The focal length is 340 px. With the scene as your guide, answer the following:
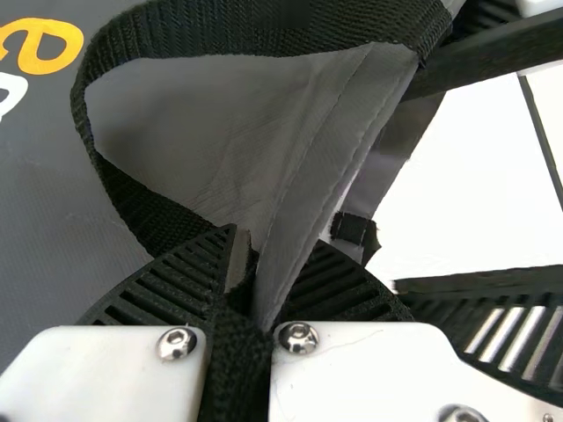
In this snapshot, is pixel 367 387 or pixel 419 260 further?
pixel 419 260

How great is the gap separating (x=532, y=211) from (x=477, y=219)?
3.27 inches

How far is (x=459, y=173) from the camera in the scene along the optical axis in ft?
1.276

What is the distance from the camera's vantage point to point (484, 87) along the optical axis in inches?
17.42

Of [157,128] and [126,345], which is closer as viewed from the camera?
[126,345]

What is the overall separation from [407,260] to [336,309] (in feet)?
0.879

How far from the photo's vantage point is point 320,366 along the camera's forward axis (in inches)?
2.72

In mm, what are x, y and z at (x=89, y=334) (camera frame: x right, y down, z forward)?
(-42, 28, 75)

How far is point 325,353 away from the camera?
71 millimetres

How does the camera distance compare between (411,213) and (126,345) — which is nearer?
(126,345)

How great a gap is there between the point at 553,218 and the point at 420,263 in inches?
7.80

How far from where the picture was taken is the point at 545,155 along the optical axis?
0.441 metres

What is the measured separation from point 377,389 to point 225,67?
25.0 cm

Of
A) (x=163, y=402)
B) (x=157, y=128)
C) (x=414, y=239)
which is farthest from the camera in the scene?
(x=414, y=239)

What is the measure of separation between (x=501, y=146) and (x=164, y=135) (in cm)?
39.8

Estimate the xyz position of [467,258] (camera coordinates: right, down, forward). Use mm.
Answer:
(192, 54, 351)

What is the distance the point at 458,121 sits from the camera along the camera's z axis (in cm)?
41.2

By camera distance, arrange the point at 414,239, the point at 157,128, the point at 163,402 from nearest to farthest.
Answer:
the point at 163,402
the point at 157,128
the point at 414,239

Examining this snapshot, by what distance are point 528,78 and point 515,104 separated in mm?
56

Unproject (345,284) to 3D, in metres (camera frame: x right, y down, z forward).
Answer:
(0.019, 0.023, 0.100)

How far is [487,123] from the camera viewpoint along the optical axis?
426 millimetres

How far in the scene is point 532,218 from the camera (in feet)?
1.282

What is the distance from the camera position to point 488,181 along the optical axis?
0.395m
